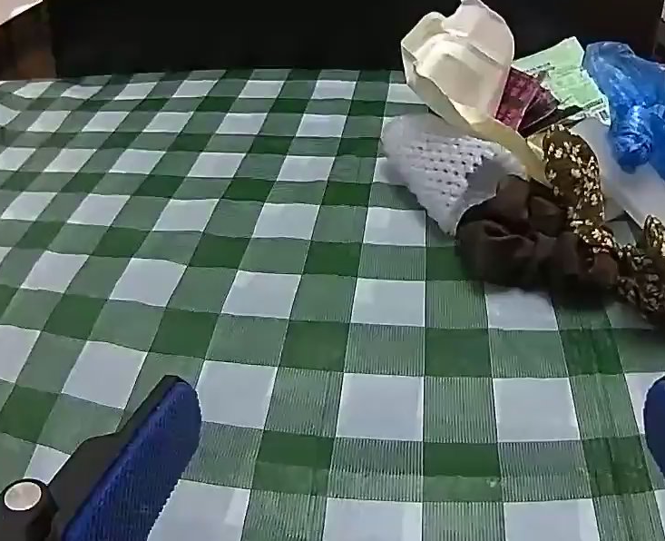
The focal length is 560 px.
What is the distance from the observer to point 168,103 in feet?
1.413

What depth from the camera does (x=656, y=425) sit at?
9.4 centimetres

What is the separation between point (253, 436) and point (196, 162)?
0.213 m

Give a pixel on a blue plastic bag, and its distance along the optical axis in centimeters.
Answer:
(656,121), 26.0 centimeters

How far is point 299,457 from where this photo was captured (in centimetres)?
19.7

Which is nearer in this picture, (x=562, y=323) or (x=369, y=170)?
(x=562, y=323)

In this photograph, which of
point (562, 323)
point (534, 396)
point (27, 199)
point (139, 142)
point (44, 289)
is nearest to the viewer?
point (534, 396)

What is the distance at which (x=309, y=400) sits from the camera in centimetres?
21.6

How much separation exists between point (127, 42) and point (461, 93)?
32.9 centimetres

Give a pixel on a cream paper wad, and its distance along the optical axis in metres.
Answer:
[461, 57], 0.333 metres

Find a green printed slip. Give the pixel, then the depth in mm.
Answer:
[561, 75], 391 mm

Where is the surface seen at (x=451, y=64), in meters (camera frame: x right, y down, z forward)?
(0.072, -0.129, 0.328)

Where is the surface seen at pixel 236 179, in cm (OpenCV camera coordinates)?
(-6.0, -5.5, 34.0)

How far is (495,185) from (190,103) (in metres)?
0.268

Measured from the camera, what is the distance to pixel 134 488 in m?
0.082

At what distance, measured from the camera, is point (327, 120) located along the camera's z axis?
0.396 meters

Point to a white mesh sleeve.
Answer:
(443, 166)

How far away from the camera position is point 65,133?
1.319ft

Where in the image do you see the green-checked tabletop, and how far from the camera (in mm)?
(152,266), 280 mm

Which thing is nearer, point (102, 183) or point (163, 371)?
point (163, 371)

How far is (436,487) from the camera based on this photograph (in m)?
0.183

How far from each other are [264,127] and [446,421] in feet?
0.867

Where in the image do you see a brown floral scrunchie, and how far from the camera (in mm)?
[570,239], 236 mm
